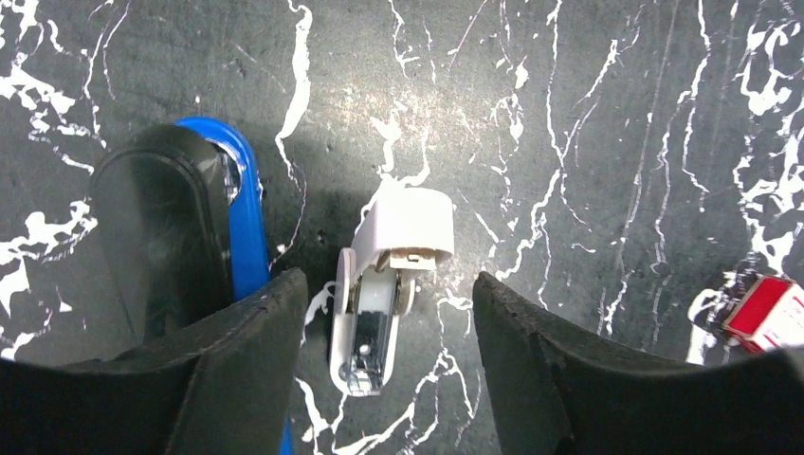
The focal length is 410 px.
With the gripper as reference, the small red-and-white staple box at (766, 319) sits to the right.
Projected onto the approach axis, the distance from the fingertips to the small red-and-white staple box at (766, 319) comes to 18 mm.
